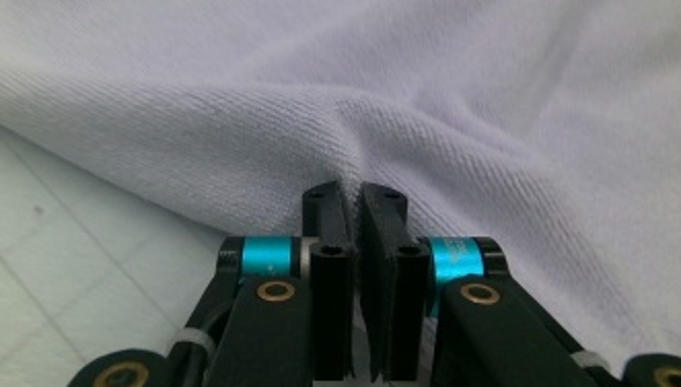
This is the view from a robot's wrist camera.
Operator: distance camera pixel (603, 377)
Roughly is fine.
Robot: 63 millimeters.
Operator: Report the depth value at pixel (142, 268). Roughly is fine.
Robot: I'd say 111 millimeters.
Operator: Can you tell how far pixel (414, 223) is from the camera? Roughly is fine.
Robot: It's roughly 108 millimeters from the lens.
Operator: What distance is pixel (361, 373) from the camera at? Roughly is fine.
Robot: About 94 millimeters.
